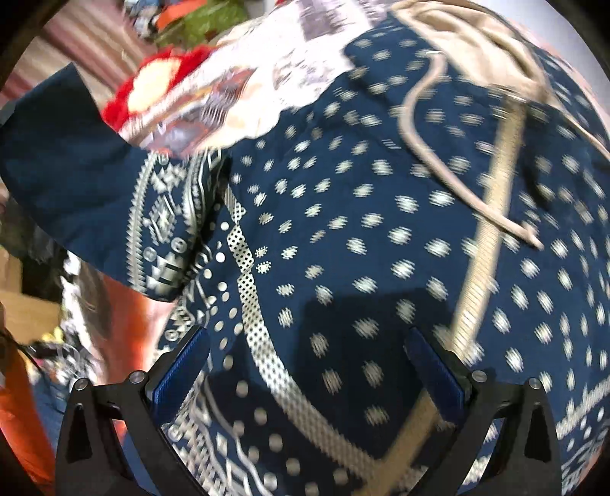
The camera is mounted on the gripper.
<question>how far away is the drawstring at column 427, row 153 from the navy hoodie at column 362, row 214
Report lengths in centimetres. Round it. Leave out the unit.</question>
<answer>6</answer>
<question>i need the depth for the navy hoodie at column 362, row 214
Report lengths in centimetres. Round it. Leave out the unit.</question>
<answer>13</answer>
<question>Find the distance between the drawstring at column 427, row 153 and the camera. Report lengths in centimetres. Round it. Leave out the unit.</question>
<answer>11</answer>
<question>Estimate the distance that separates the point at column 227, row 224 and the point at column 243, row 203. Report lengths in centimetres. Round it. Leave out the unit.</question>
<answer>2</answer>
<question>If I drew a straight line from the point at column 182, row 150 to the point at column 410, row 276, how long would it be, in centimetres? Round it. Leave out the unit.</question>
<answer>25</answer>
